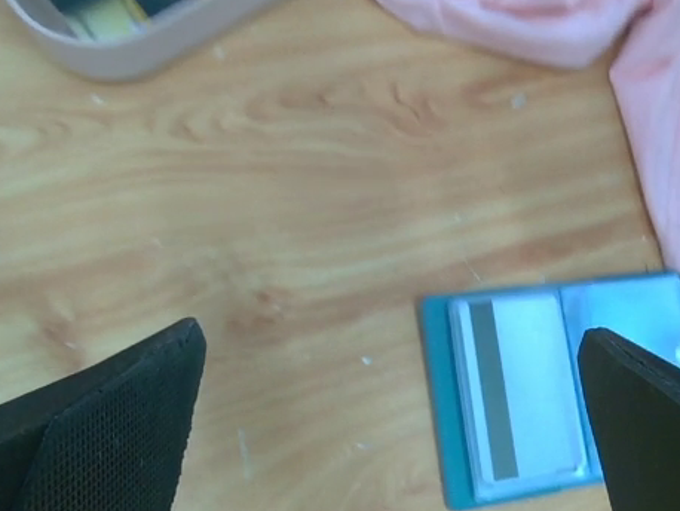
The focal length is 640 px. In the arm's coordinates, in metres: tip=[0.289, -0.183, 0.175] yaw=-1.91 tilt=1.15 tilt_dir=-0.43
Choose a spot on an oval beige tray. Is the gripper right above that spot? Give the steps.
Oval beige tray: at (123, 58)
Spot straight below the gripper: (321, 383)
Error right in the picture ≈ -0.102 m
Error up in the picture ≈ 0.142 m
Picture right, in the arm's axes = (cos(yaw), sin(yaw)) = (cos(-1.91), sin(-1.91)) = (-0.333, -0.943)
Picture up, in the arm's axes = (-sin(yaw), cos(yaw)) = (0.943, -0.333)
Move = error right * picture right + error up * picture up = -0.102 * (-0.333, -0.943) + 0.142 * (0.943, -0.333) = (0.168, 0.049) m
Goal = tip + move = (0.289, -0.183) + (0.168, 0.049) = (0.457, -0.134) m
Length of the move = sqrt(0.168^2 + 0.049^2) = 0.175 m
Lined up (within 0.02 m)? 0.175 >= 0.02, so no
